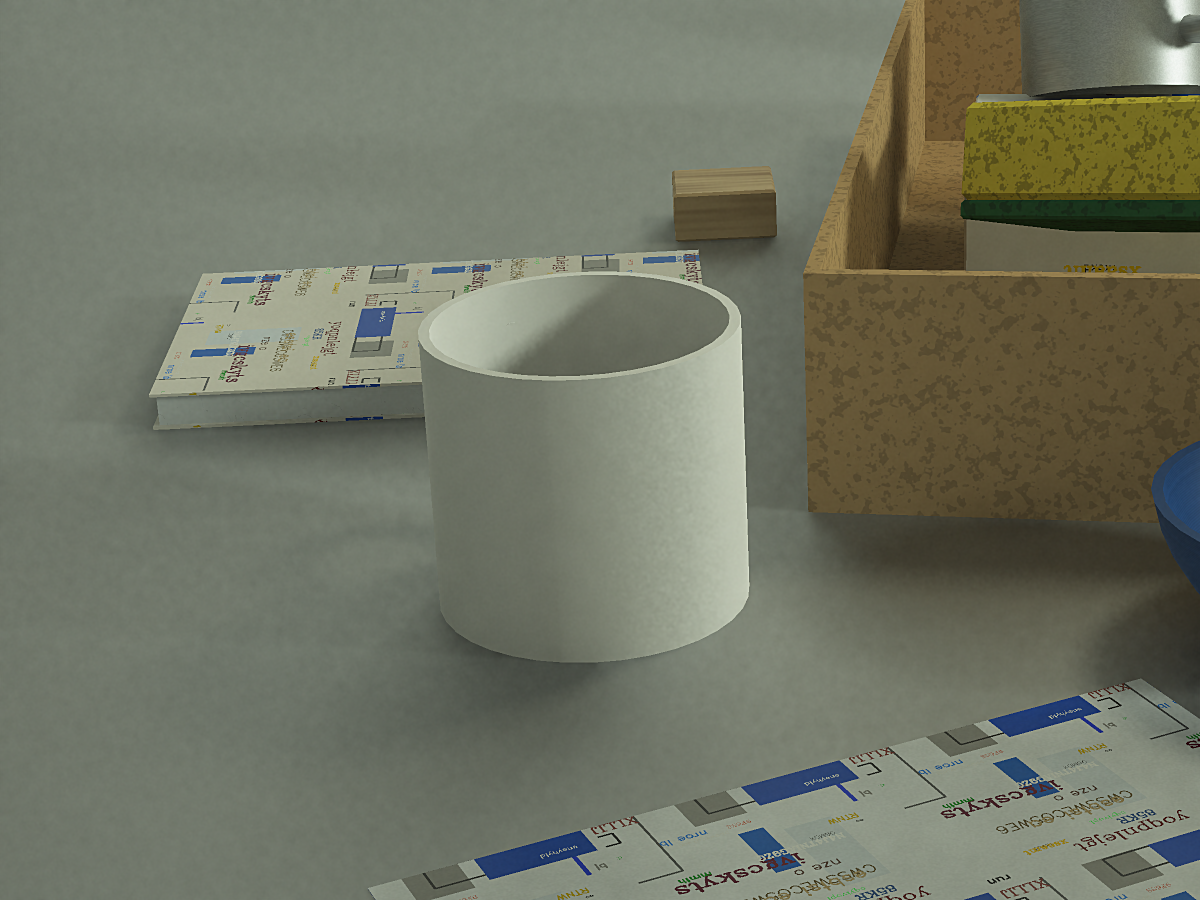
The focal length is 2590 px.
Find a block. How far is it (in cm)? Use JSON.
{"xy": [724, 203], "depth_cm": 101.8}
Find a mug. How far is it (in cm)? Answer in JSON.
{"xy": [587, 464], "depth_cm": 66.8}
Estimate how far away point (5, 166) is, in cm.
117.9
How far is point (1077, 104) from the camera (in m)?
0.797
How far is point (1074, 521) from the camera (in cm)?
75.8
